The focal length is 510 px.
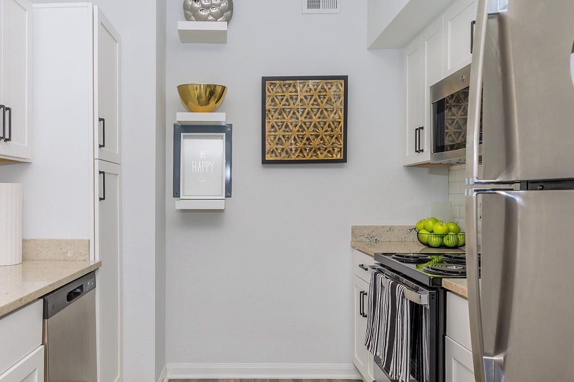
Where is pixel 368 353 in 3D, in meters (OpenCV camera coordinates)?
(0.48, 0.97, 3.08)

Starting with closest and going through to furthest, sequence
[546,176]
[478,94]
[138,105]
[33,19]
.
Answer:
[546,176] → [478,94] → [33,19] → [138,105]

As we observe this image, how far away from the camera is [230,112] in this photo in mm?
3482

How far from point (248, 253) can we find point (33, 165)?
1.53 meters

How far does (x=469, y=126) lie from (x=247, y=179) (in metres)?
2.44

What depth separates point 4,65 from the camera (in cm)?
216

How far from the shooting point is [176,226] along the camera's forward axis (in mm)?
3438

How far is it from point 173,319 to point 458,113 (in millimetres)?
2221

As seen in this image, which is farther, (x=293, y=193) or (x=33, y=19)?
(x=293, y=193)

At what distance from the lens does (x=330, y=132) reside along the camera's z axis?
3.51m

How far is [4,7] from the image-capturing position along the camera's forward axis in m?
2.17

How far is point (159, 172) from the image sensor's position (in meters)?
3.09

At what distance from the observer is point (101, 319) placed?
8.27 feet

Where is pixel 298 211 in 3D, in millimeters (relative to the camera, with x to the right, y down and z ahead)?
(68, 142, 3523)

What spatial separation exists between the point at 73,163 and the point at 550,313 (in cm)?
221

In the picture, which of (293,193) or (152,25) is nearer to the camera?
(152,25)

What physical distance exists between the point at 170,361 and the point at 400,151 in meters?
2.13

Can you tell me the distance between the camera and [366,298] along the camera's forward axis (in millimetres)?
2983

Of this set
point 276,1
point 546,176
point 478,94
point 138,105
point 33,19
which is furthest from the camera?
point 276,1

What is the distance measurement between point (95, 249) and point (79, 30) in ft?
3.57

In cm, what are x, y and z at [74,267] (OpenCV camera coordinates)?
(-98, 35, 228)

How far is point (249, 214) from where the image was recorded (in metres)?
3.50

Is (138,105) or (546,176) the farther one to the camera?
(138,105)
